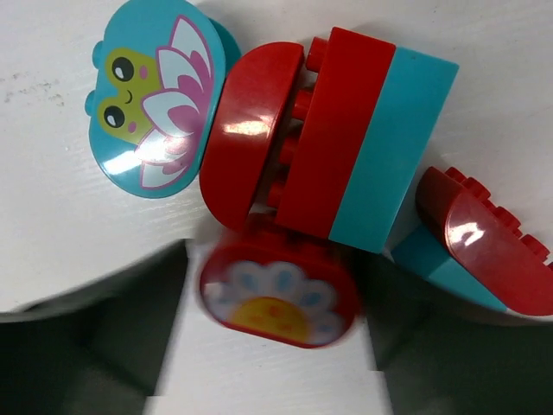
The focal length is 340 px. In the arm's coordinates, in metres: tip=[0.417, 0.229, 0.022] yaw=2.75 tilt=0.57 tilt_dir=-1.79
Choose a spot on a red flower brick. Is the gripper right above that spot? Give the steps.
Red flower brick: at (278, 298)
Going straight down, the gripper lands at: (270, 248)
Error right in the image ≈ 0.008 m
Error up in the image ≈ -0.008 m
Image right, in the arm's axes = (cos(yaw), sin(yaw)) = (cos(2.75), sin(2.75)) = (-0.924, 0.382)
Image up, in the arm's axes = (-sin(yaw), cos(yaw)) = (-0.382, -0.924)
Move = error right × image right + error up × image up = 0.008 × (-0.924, 0.382) + (-0.008) × (-0.382, -0.924) = (-0.004, 0.010) m
Target = tip + move = (0.417, 0.229) + (-0.004, 0.010) = (0.413, 0.239) m
Distance to move = √((-0.004)² + 0.010²) = 0.011 m
Lined up (within 0.02 m)? 0.011 < 0.02, so yes
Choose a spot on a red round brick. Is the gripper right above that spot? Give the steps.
Red round brick: at (246, 130)
Going straight down, the gripper lands at: (270, 248)
Error right in the image ≈ -0.002 m
Error up in the image ≈ 0.053 m
Image right, in the arm's axes = (cos(yaw), sin(yaw)) = (cos(2.75), sin(2.75)) = (-0.924, 0.382)
Image up, in the arm's axes = (-sin(yaw), cos(yaw)) = (-0.382, -0.924)
Move = error right × image right + error up × image up = -0.002 × (-0.924, 0.382) + 0.053 × (-0.382, -0.924) = (-0.018, -0.050) m
Target = tip + move = (0.417, 0.229) + (-0.018, -0.050) = (0.399, 0.179) m
Distance to move = √((-0.018)² + (-0.050)²) = 0.053 m
Lined up (within 0.02 m)? 0.053 ≥ 0.02, so no
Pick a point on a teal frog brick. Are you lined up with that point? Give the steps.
Teal frog brick: at (150, 108)
Going straight down, the gripper lands at: (270, 248)
Error right in the image ≈ -0.032 m
Error up in the image ≈ 0.060 m
Image right, in the arm's axes = (cos(yaw), sin(yaw)) = (cos(2.75), sin(2.75)) = (-0.924, 0.382)
Image up, in the arm's axes = (-sin(yaw), cos(yaw)) = (-0.382, -0.924)
Move = error right × image right + error up × image up = -0.032 × (-0.924, 0.382) + 0.060 × (-0.382, -0.924) = (0.007, -0.068) m
Target = tip + move = (0.417, 0.229) + (0.007, -0.068) = (0.424, 0.161) m
Distance to move = √(0.007² + (-0.068)²) = 0.068 m
Lined up (within 0.02 m)? 0.068 ≥ 0.02, so no
